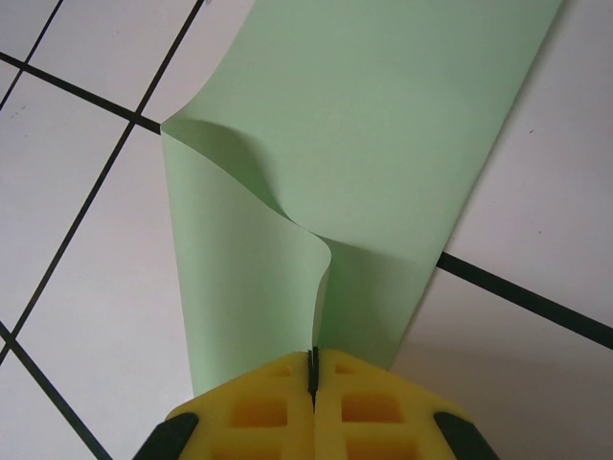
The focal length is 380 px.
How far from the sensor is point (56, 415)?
0.420 feet

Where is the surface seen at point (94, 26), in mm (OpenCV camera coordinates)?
(-101, -99, 178)

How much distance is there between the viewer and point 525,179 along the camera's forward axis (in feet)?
0.291

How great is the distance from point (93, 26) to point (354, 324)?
7.34 inches

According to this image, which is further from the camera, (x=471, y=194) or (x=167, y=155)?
(x=167, y=155)

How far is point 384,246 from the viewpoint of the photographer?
97 millimetres

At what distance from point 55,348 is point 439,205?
14.0 cm

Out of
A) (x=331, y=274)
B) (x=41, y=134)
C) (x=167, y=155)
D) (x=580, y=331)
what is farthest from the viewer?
(x=41, y=134)

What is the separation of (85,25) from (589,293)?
22.6cm

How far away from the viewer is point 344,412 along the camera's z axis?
0.071 meters

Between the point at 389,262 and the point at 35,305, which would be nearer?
the point at 389,262

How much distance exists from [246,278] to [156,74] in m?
0.099

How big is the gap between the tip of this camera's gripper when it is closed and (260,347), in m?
0.018

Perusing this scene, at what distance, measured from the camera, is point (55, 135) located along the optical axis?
0.169 metres

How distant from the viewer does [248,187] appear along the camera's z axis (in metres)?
0.115

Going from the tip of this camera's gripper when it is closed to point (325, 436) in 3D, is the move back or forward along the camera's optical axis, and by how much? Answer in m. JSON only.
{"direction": "back", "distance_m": 0.035}

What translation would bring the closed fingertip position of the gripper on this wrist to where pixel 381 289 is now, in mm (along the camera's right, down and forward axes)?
(17, -21, 1)

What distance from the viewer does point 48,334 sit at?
139 millimetres

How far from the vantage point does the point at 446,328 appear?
3.46 inches

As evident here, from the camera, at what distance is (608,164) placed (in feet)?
0.272

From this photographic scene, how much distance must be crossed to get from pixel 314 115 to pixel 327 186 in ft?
0.079

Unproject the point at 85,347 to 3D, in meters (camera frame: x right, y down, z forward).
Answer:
(-0.077, 0.039, 0.130)

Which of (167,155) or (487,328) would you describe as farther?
(167,155)

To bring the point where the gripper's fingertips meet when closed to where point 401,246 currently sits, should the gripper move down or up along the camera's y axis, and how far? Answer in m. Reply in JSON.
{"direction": "up", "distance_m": 0.031}

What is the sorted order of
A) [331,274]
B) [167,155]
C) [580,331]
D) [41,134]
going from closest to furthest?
[580,331], [331,274], [167,155], [41,134]

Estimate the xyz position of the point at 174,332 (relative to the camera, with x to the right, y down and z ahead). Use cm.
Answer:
(-4.1, 3.1, 11.8)
